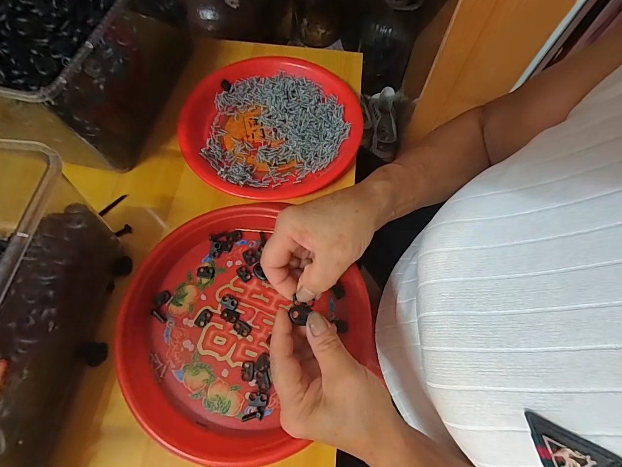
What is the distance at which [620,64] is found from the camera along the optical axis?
18.5cm

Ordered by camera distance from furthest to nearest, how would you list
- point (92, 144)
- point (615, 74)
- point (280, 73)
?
point (280, 73) → point (92, 144) → point (615, 74)

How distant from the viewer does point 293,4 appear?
1007mm

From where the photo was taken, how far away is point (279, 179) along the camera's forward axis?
390 millimetres

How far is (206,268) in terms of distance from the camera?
342 mm

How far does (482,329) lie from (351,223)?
0.355 feet

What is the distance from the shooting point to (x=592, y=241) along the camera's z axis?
0.158 metres

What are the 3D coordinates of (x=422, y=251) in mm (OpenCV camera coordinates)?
(90, 14, 250)

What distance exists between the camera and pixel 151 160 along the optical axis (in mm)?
397

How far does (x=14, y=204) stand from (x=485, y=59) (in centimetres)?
78.9

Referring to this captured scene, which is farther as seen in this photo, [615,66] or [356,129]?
[356,129]

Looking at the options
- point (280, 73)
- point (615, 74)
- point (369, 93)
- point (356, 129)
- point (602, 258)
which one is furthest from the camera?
point (369, 93)

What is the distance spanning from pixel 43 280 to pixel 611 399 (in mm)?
381

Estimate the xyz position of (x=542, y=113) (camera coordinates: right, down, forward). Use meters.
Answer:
(0.175, -0.091, 0.237)

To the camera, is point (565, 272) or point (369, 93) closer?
point (565, 272)

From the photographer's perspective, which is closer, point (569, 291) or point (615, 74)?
point (569, 291)

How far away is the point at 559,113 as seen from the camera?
21.9 centimetres

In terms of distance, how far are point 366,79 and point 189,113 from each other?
0.775 metres

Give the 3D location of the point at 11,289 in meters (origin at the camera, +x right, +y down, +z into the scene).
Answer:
(-0.295, 0.055, 0.307)

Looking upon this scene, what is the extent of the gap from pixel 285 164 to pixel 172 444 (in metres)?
0.309

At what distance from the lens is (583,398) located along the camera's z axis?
14.8 cm

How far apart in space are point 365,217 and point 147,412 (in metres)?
0.253

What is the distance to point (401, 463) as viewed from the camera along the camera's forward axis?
0.208m
